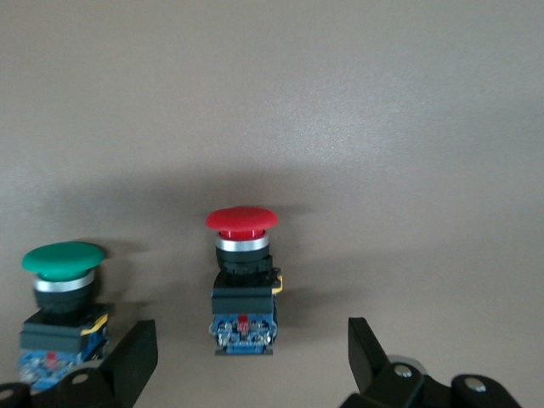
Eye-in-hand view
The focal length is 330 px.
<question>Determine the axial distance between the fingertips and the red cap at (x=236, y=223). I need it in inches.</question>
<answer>That'd be 0.6 inches.</answer>
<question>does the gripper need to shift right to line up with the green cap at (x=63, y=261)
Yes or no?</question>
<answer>no</answer>
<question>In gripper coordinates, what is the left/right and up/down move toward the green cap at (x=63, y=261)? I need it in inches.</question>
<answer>Go 4.1 inches to the left and 1.1 inches up.</answer>
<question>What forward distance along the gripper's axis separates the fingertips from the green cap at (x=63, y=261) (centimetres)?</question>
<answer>Estimated 1.8 centimetres.</answer>
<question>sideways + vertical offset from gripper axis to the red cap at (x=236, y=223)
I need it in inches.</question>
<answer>The alignment correction needed for the red cap at (x=236, y=223) in the gripper's frame is 0.3 inches to the left and 1.9 inches up.</answer>
